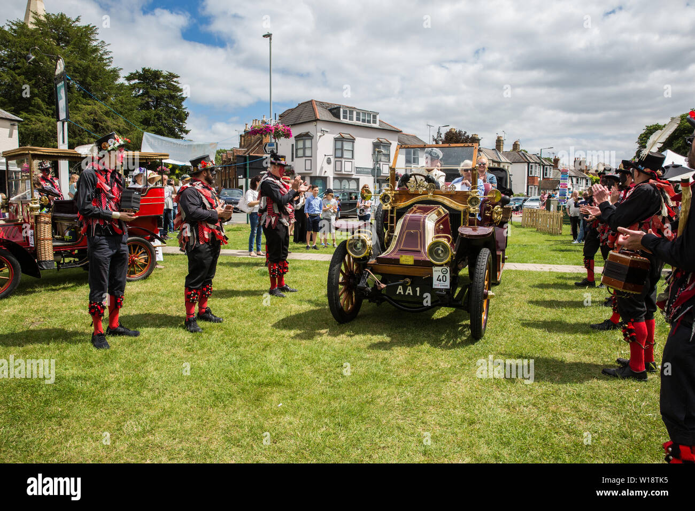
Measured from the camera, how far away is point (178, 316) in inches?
222

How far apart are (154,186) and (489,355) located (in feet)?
22.6

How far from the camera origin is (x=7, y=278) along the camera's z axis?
6156 mm

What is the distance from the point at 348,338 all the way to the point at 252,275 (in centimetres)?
392

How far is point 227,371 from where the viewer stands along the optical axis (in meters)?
3.95

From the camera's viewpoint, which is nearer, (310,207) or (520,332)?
(520,332)

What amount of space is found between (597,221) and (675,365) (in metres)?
4.86

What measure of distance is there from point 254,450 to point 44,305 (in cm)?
489

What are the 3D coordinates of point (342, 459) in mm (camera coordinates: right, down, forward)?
(-30, 1331, 2709)

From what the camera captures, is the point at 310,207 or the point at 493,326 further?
the point at 310,207

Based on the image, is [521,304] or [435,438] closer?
[435,438]

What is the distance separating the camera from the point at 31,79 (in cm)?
2853

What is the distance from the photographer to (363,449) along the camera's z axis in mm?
2812

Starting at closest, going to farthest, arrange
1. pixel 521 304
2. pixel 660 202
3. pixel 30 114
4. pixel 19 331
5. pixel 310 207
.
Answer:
pixel 660 202, pixel 19 331, pixel 521 304, pixel 310 207, pixel 30 114

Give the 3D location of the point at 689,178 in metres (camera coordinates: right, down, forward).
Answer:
(1.80, -0.40, 2.19)

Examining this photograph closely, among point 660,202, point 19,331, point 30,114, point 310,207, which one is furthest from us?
point 30,114

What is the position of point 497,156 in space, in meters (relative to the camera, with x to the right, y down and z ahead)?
(20.61, -13.58, 57.00)

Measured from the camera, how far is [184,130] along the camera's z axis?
150 ft

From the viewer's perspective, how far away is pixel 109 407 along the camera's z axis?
332 centimetres

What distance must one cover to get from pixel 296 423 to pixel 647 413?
107 inches

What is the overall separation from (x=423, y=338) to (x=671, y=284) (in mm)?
2810

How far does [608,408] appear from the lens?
3.37 m

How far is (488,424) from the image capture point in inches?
123
